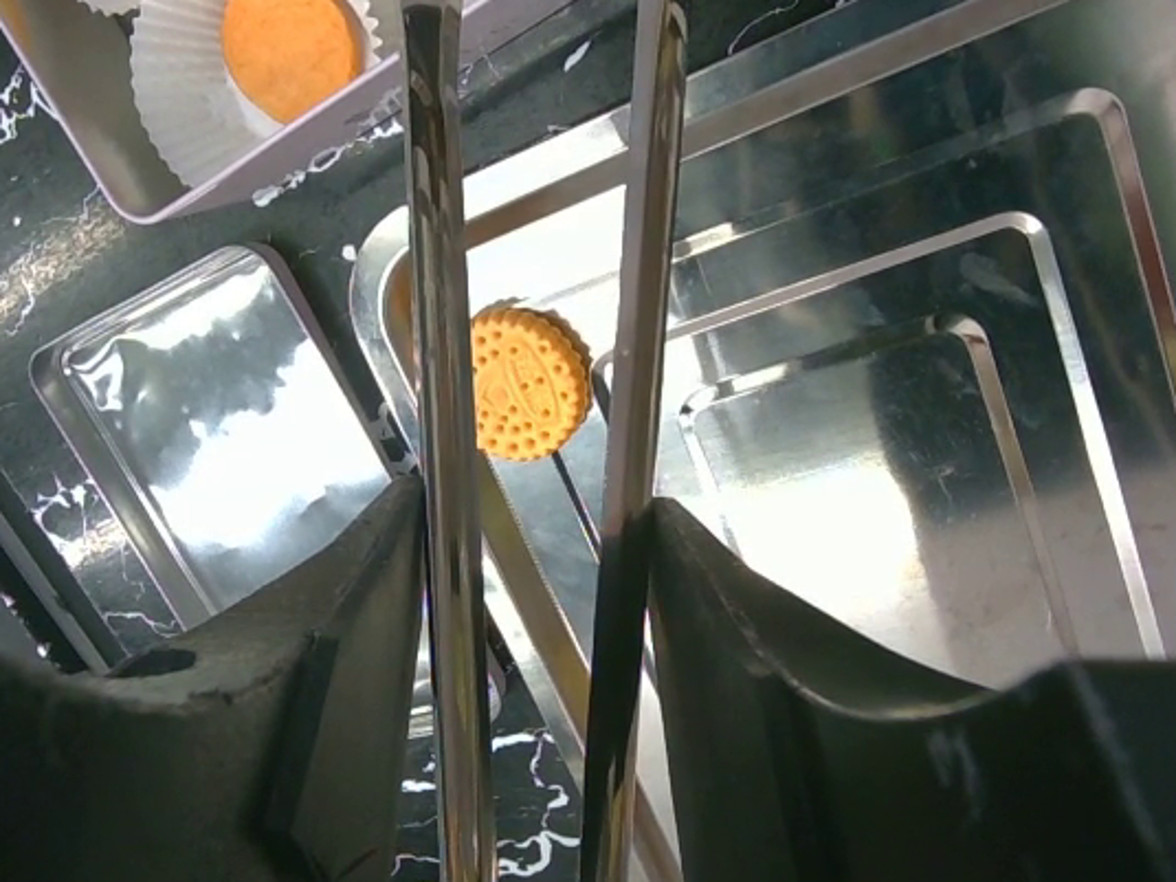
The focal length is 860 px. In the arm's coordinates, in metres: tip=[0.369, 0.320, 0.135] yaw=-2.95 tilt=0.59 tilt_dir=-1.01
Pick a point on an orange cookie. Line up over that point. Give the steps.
Orange cookie: pixel (528, 364)
Where the gripper would land: (641, 334)
Offset right in the image ~ -0.032 m
Offset up in the image ~ -0.008 m
Image right, in the arm's axes = (cos(yaw), sin(yaw)) = (cos(-2.95), sin(-2.95)) = (-0.982, -0.190)
Image up, in the arm's axes = (-sin(yaw), cos(yaw)) = (0.190, -0.982)
Move = offset right * image right + offset up * image up = -0.032 * (-0.982, -0.190) + (-0.008) * (0.190, -0.982) = (0.030, 0.014) m
Target = tip + move = (0.369, 0.320) + (0.030, 0.014) = (0.399, 0.334) m
Length of the move = sqrt(0.030**2 + 0.014**2) = 0.033 m
Lined up already (within 0.02 m)? 0.033 >= 0.02, so no
